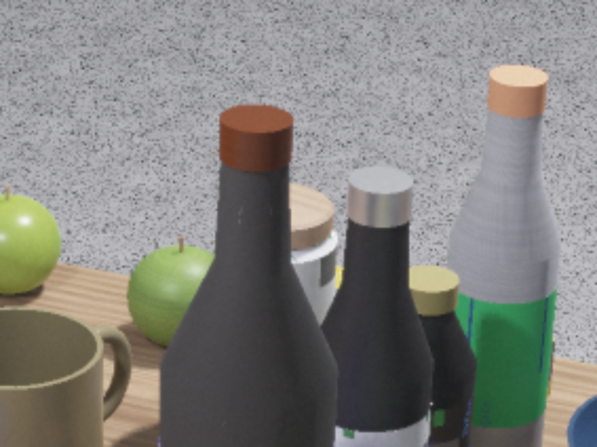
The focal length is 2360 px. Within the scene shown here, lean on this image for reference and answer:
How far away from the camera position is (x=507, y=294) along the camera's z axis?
1226mm

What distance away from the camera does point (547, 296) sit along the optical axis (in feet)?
4.061

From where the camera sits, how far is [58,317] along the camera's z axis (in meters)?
1.265

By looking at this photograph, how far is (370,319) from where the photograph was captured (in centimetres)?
108.9

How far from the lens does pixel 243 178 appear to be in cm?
95.4
